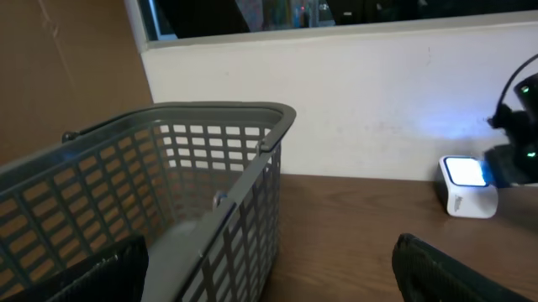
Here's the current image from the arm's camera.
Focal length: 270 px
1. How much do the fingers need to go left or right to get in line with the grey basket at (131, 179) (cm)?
23.0 cm left
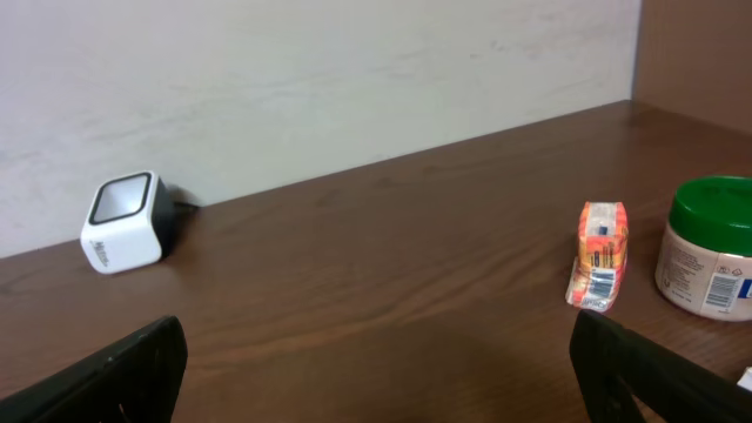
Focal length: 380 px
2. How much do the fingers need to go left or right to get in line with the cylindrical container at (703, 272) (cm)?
22.7 cm right
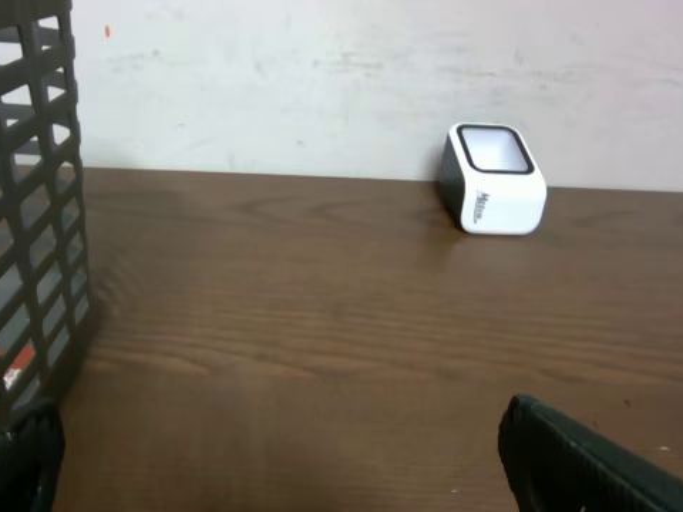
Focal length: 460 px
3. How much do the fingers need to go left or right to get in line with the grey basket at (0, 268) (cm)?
11.9 cm left
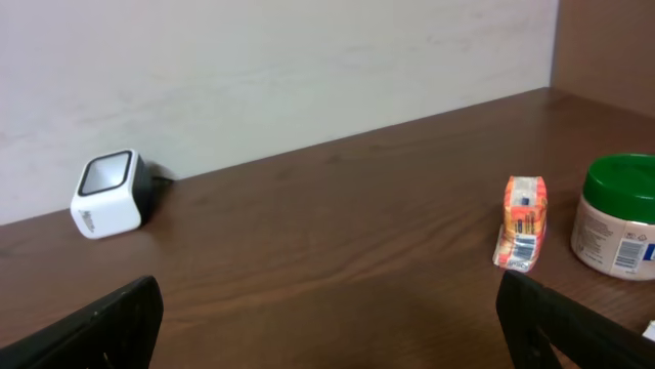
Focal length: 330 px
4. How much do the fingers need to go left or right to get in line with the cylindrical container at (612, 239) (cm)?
22.7 cm right
